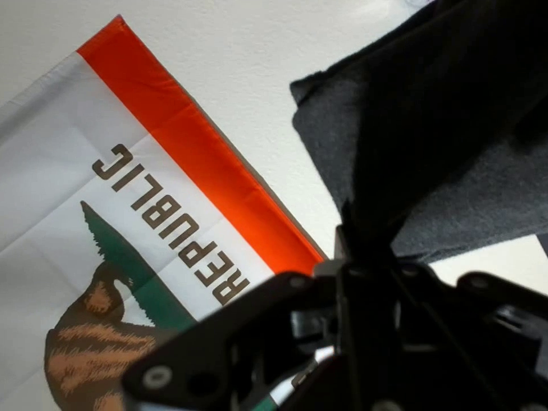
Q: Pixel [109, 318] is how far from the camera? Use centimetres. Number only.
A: 92.2
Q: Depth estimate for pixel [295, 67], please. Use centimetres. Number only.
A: 98.5
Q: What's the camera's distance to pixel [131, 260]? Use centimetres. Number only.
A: 92.7
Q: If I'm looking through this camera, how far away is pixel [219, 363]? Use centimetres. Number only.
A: 9.6
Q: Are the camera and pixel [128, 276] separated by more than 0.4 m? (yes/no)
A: yes
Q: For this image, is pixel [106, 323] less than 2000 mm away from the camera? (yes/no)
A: yes
